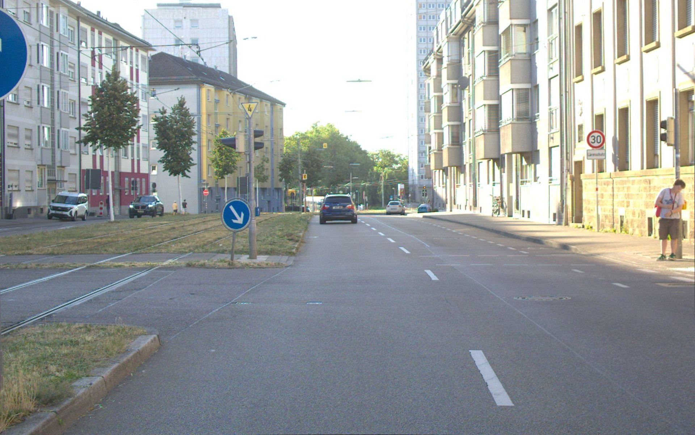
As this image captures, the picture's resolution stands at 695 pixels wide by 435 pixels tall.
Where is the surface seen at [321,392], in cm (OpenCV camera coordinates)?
(-18, 134, 938)

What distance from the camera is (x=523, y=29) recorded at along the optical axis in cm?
5352

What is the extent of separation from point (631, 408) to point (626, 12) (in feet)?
102

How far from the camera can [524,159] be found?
58.7 meters

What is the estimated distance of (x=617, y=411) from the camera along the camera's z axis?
876cm

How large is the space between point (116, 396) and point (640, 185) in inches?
1154

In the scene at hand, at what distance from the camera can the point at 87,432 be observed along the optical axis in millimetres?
7803

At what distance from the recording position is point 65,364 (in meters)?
9.72

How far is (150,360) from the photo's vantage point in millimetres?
10699

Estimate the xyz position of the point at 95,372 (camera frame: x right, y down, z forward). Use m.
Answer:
(-1.89, 1.20, 9.39)

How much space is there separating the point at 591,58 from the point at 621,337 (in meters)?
33.0

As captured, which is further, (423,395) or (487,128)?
(487,128)

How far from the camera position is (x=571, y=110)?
46780 mm

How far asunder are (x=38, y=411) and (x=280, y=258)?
20.0 metres

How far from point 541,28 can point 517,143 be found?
16.8 feet

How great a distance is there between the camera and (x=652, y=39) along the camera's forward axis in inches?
1389

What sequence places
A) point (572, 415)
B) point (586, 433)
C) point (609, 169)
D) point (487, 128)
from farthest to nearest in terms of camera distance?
1. point (487, 128)
2. point (609, 169)
3. point (572, 415)
4. point (586, 433)

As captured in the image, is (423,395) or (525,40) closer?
(423,395)

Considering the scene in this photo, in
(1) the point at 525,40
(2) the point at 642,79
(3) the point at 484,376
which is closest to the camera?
(3) the point at 484,376

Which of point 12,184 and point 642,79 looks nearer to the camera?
point 642,79

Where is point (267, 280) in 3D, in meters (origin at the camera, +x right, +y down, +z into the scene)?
(-1.29, 1.11, 20.59)

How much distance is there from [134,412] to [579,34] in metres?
39.0

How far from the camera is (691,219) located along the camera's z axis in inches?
1030
